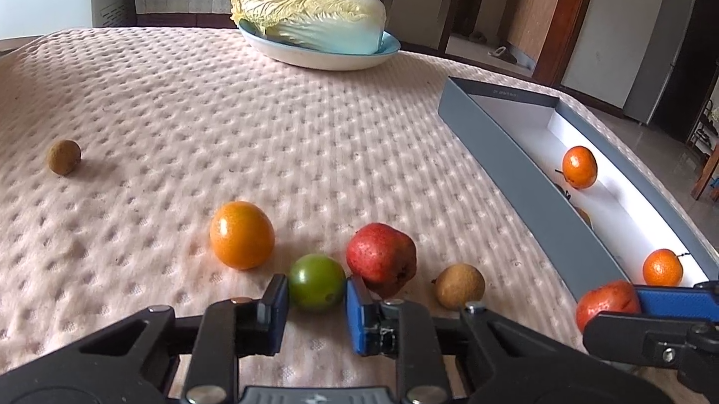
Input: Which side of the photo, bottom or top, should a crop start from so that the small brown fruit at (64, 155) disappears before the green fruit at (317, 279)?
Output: top
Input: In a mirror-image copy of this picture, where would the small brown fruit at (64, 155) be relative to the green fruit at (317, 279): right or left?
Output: right
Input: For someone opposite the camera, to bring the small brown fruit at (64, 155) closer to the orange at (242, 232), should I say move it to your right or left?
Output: left
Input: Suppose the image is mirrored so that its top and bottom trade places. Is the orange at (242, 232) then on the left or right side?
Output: left
